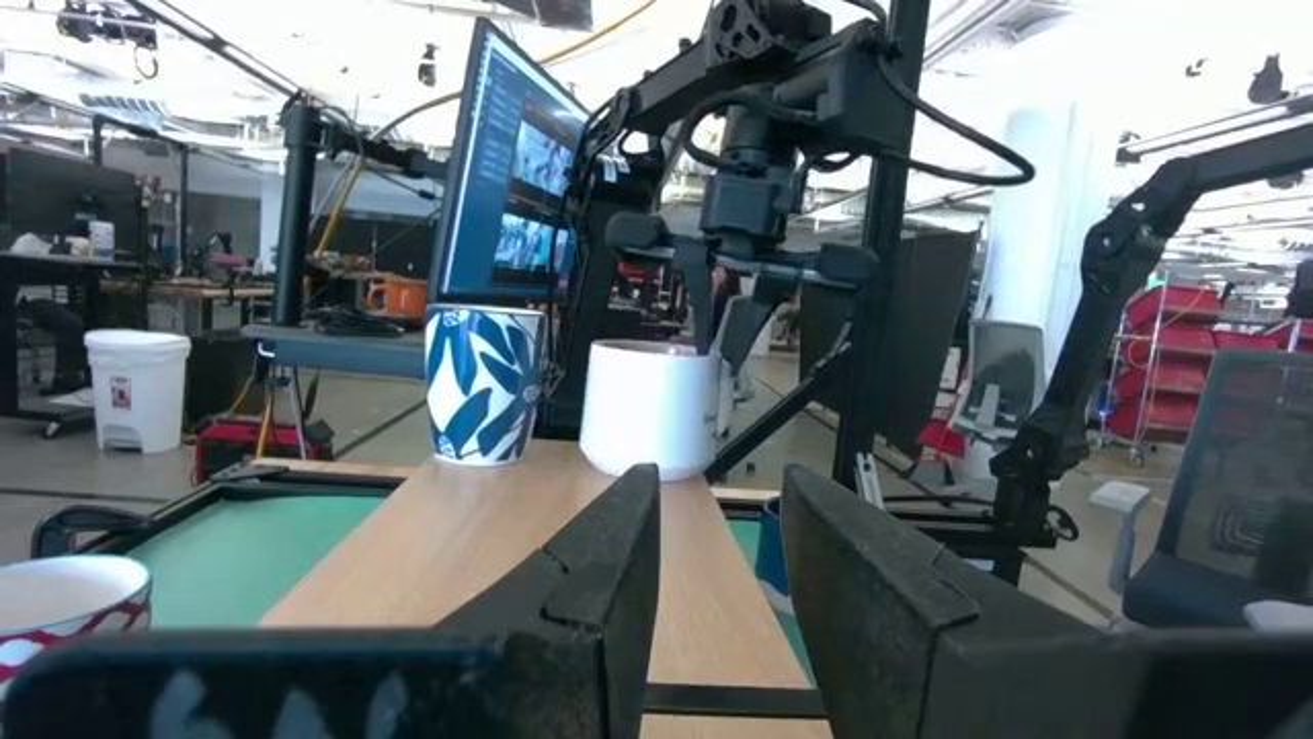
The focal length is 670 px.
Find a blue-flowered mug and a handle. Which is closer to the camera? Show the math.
Blue-flowered mug: pixel (481, 337), depth ≈ 43.3 cm
Handle: pixel (85, 520), depth ≈ 58.9 cm
Comparison: 43.3 < 58.9
Closer: blue-flowered mug
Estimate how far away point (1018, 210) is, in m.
3.25
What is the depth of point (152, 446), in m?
2.87
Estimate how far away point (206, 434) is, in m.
2.43
